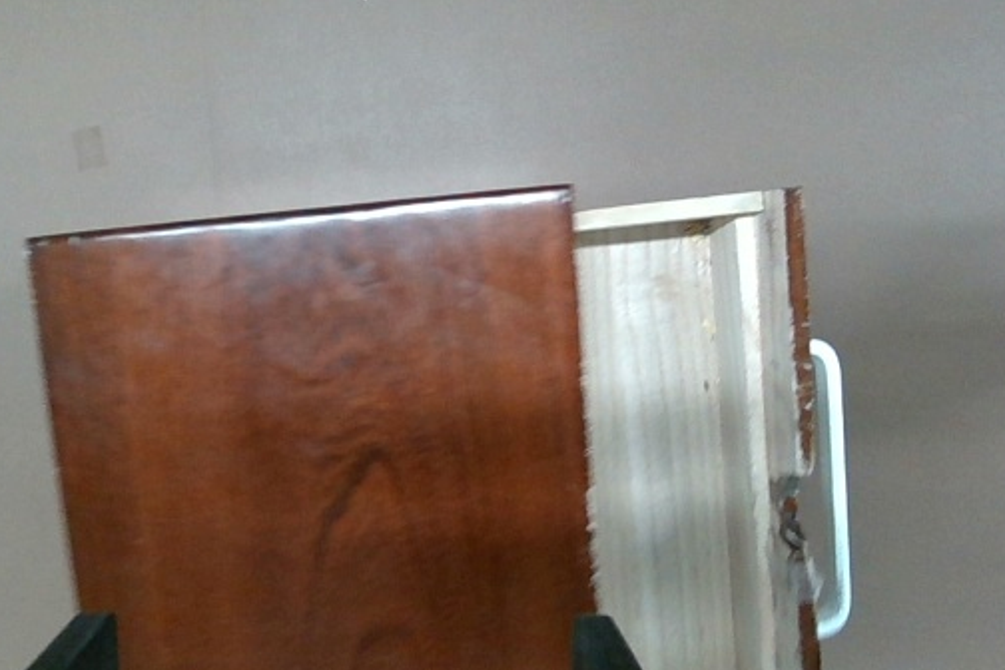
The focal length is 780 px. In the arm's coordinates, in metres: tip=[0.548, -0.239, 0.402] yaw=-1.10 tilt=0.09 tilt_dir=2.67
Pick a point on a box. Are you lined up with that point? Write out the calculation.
Box: pixel (322, 471)
Going straight down, the gripper lands at: (403, 415)
Gap right in the image ≈ -0.039 m
Gap up in the image ≈ -0.027 m
Image right, in the arm's axes = (cos(yaw), sin(yaw)) = (cos(-1.10), sin(-1.10)) = (0.454, -0.891)
Image up, in the arm's axes = (-sin(yaw), cos(yaw)) = (0.891, 0.454)
Move = gap right × image right + gap up × image up = -0.039 × (0.454, -0.891) + (-0.027) × (0.891, 0.454) = (-0.042, 0.022) m
New position = tip + move = (0.548, -0.239) + (-0.042, 0.022) = (0.506, -0.217) m
Distance to move = √((-0.042)² + 0.022²) = 0.047 m
Lined up (within 0.02 m)? 0.047 ≥ 0.02, so no
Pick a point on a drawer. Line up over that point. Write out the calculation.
Drawer: pixel (678, 451)
Going straight down, the gripper lands at: (403, 415)
Gap right in the image ≈ 0.153 m
Gap up in the image ≈ -0.044 m
Image right, in the arm's axes = (cos(yaw), sin(yaw)) = (cos(-1.10), sin(-1.10)) = (0.454, -0.891)
Image up, in the arm's axes = (-sin(yaw), cos(yaw)) = (0.891, 0.454)
Move = gap right × image right + gap up × image up = 0.153 × (0.454, -0.891) + (-0.044) × (0.891, 0.454) = (0.030, -0.156) m
New position = tip + move = (0.548, -0.239) + (0.030, -0.156) = (0.578, -0.395) m
Distance to move = √(0.030² + (-0.156)²) = 0.159 m
Lined up to begin with (within 0.02 m)? 0.159 ≥ 0.02, so no
